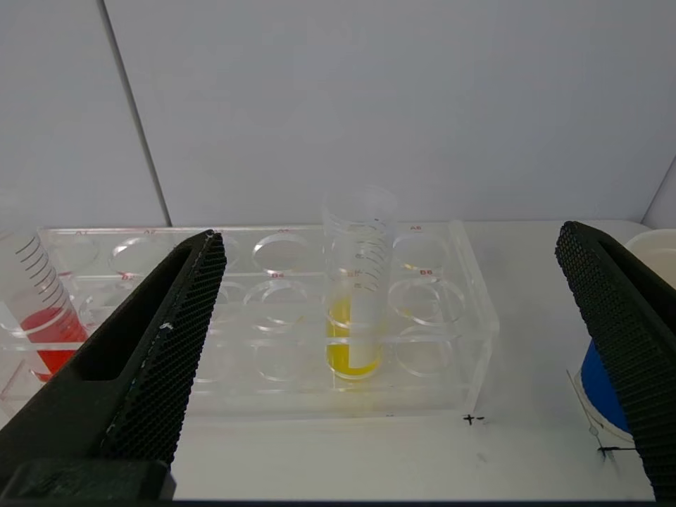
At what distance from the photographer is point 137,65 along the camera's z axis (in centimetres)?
29.5

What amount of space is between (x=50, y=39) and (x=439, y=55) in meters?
0.240

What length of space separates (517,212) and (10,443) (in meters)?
0.370

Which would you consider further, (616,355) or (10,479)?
(616,355)

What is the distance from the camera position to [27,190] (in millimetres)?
354

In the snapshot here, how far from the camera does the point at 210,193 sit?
35.8cm

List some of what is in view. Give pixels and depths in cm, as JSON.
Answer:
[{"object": "yellow tube", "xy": [355, 310], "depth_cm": 20.8}]

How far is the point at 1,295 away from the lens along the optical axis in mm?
191

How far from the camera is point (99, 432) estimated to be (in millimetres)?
68

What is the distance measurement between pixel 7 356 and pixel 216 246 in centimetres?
17.1

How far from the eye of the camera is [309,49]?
0.953 ft

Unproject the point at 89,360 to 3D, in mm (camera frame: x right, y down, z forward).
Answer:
(-44, 19, 83)

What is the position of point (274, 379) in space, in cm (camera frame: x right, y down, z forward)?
(-3.4, 6.9, 25.2)

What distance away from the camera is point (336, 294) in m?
0.216

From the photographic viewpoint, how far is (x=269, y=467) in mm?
224

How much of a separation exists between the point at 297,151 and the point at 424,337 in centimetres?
16.4

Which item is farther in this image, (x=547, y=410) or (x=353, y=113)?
(x=353, y=113)

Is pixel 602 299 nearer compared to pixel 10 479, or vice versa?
pixel 10 479
